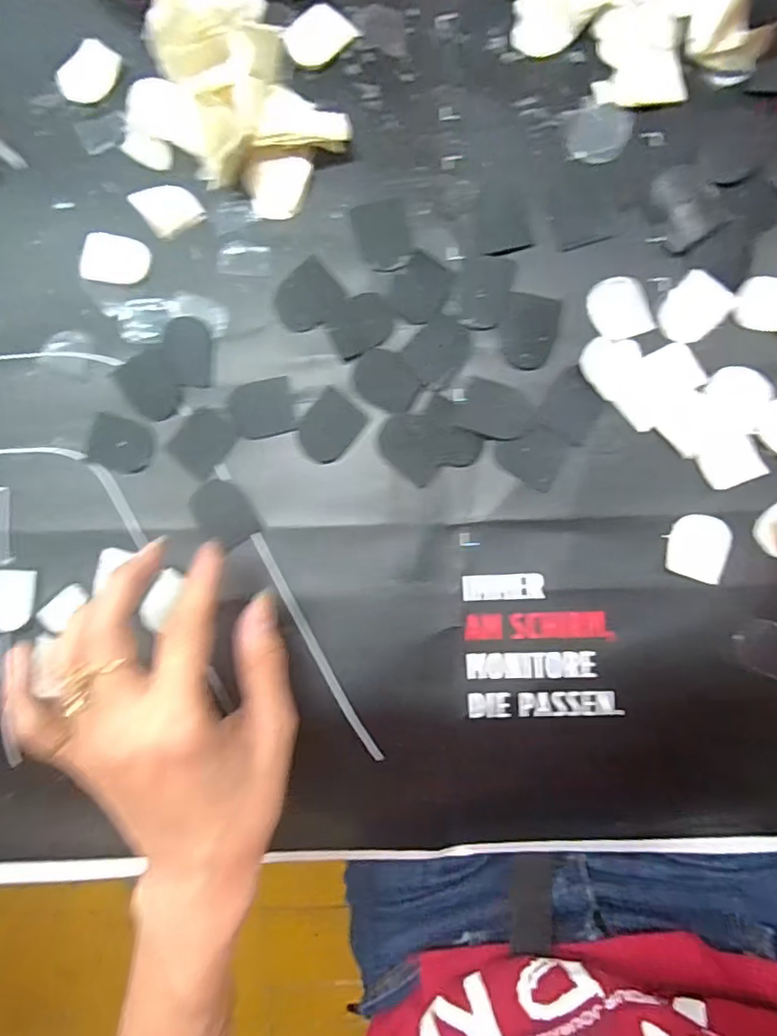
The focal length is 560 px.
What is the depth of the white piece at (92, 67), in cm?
28.8
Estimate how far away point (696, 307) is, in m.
0.258
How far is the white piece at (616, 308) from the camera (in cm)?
26.4
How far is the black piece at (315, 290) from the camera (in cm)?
27.6
